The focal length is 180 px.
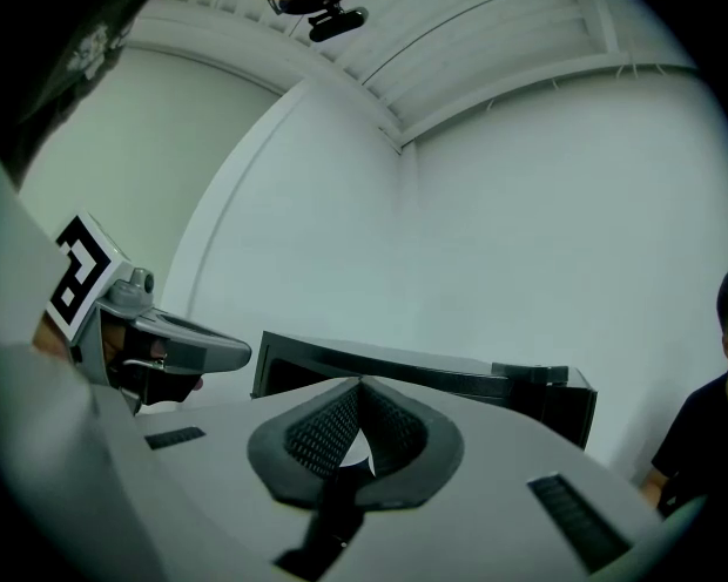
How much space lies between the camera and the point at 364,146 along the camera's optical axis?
100.6 centimetres

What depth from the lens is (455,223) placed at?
852mm

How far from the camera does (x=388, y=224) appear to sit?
106.2cm

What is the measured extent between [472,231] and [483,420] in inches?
36.99

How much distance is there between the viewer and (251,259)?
0.589 m

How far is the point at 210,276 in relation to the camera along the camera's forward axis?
493 millimetres

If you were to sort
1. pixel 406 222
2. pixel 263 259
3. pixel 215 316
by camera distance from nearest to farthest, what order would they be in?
pixel 215 316
pixel 263 259
pixel 406 222

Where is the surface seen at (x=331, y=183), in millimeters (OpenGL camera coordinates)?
(-168, 557, -829)

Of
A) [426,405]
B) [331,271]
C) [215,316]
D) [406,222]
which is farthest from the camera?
[406,222]

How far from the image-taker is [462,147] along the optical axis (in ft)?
2.881

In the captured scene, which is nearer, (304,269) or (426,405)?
(426,405)

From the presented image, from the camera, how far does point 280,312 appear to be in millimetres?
642

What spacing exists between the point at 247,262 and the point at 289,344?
1.658 ft

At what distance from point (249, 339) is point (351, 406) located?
62.3cm

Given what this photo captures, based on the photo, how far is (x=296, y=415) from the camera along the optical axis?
6.3 cm

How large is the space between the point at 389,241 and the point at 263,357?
3.152 feet

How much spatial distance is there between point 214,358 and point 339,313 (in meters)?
0.691

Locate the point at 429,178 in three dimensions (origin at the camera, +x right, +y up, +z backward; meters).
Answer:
(0.437, 0.754, -1.033)

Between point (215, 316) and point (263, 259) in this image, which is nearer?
point (215, 316)

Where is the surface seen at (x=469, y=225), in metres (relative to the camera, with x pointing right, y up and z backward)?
(0.536, 0.333, -0.795)

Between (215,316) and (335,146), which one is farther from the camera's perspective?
(335,146)

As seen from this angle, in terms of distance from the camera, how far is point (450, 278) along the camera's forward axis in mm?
820

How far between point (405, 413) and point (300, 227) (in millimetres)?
784
